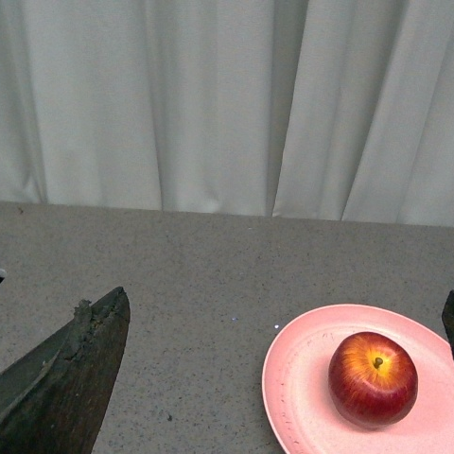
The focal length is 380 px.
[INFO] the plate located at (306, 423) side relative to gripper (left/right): Right.
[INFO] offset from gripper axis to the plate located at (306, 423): Right 4.6 cm, down 27.2 cm.
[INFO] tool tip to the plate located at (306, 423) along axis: 14.2 cm.
